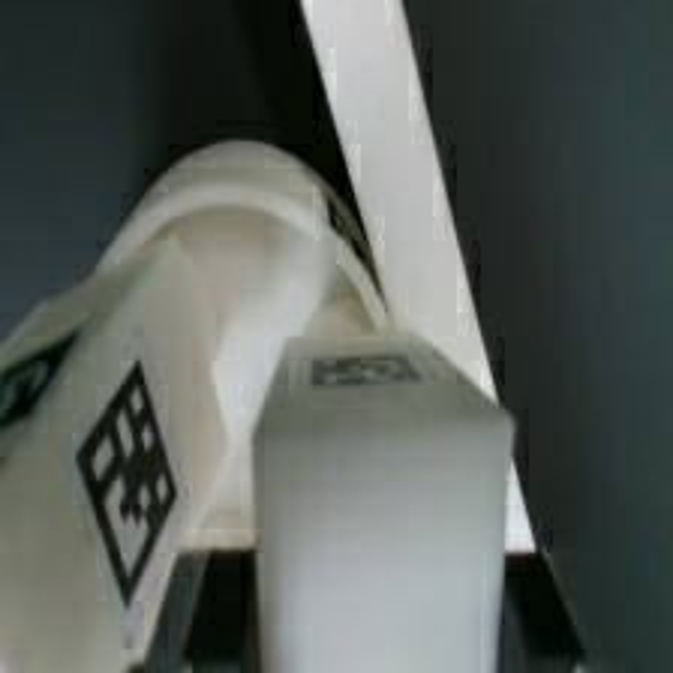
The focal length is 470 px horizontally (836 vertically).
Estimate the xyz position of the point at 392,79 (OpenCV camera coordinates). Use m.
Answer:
(0.012, -0.033, 0.111)

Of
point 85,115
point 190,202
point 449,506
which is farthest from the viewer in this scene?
point 85,115

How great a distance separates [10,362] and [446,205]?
95 millimetres

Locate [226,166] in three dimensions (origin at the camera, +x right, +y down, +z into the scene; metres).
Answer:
(-0.030, -0.024, 0.124)

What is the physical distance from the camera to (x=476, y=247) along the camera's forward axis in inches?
6.05

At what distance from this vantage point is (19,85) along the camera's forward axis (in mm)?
135

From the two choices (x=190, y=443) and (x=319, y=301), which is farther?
(x=319, y=301)

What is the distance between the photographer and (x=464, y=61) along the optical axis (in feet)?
0.46

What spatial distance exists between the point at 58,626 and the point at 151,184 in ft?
0.29

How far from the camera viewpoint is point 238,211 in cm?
12.9

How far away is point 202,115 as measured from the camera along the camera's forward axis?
14.0 centimetres

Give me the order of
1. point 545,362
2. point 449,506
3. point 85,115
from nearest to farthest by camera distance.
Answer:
point 449,506 → point 85,115 → point 545,362

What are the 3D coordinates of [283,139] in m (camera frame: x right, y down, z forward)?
(-0.017, -0.032, 0.143)

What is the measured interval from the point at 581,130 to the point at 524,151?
0.71 inches

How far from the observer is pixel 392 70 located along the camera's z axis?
4.34 inches

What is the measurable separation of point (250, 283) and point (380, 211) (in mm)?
42

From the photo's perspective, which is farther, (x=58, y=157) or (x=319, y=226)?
(x=58, y=157)

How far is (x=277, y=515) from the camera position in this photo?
0.07 metres

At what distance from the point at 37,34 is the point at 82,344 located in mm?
80

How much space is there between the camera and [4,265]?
0.14 metres

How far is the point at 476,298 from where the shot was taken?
0.516ft

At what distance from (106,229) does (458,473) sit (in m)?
0.12

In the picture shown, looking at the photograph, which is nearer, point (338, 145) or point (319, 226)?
point (319, 226)
